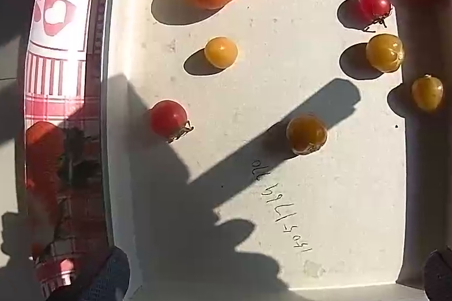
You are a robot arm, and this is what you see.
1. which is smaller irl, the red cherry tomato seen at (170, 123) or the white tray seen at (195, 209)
the red cherry tomato
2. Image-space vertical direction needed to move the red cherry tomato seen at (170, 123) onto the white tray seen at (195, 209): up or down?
down
